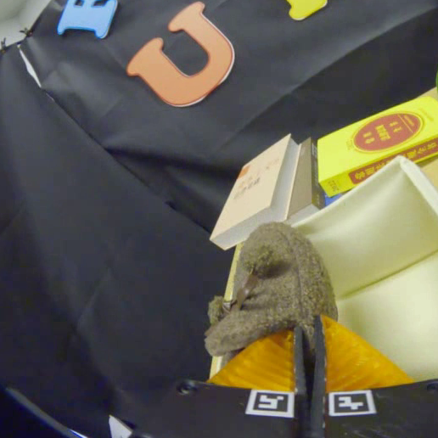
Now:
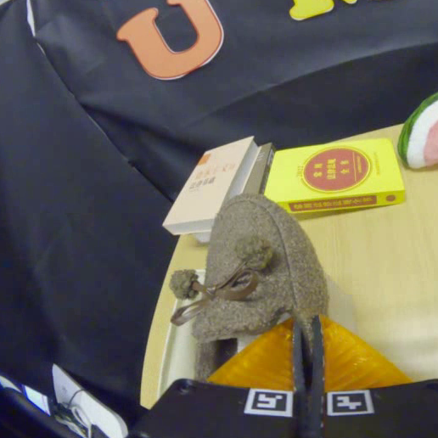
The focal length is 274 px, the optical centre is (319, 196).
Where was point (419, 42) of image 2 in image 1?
[414, 14]
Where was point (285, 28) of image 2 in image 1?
[290, 29]
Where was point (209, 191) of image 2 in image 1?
[255, 192]
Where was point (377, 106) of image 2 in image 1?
[401, 81]
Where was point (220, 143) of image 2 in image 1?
[256, 153]
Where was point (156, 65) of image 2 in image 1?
[174, 93]
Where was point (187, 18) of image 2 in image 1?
[193, 40]
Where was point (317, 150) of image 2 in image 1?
[361, 124]
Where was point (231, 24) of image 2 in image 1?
[237, 37]
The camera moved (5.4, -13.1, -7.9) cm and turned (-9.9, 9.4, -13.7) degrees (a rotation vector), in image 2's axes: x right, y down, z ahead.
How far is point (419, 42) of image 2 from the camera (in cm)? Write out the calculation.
Same point in image 1: (414, 14)
Lens distortion: too large to triangulate
Depth by eye ~ 58.3 cm
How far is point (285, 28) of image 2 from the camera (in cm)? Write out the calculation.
Same point in image 1: (290, 29)
Lens distortion: too large to triangulate
Depth by eye ~ 57.8 cm
